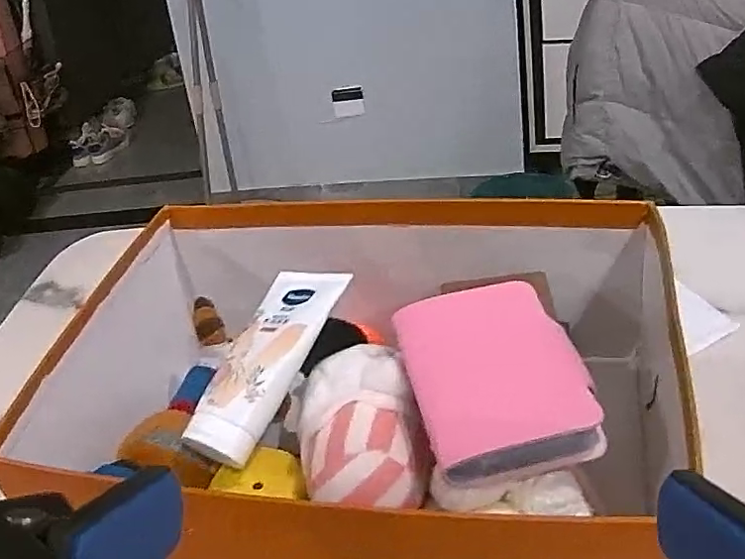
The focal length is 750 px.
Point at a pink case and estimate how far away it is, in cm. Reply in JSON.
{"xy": [497, 379], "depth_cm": 33.6}
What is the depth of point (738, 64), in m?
0.824
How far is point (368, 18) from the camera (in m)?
1.870
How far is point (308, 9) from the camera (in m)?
1.855
